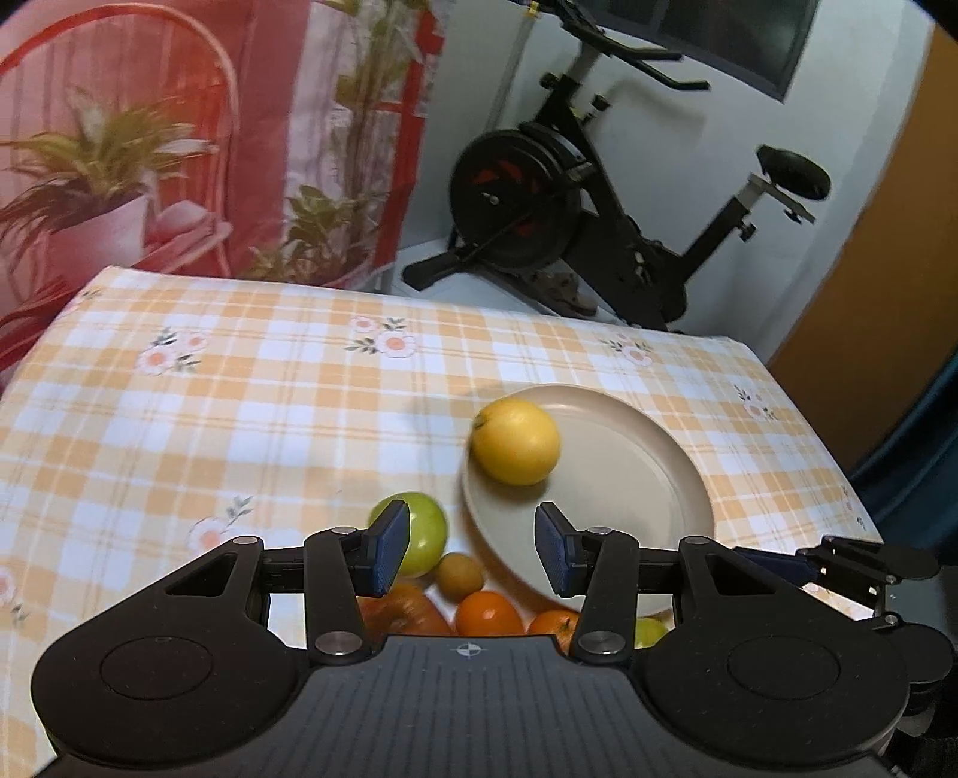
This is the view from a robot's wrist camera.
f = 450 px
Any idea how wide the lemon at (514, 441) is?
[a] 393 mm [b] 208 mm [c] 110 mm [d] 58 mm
d
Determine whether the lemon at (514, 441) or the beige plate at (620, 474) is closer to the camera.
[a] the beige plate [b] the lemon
b
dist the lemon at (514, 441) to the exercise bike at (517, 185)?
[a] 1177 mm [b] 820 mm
a
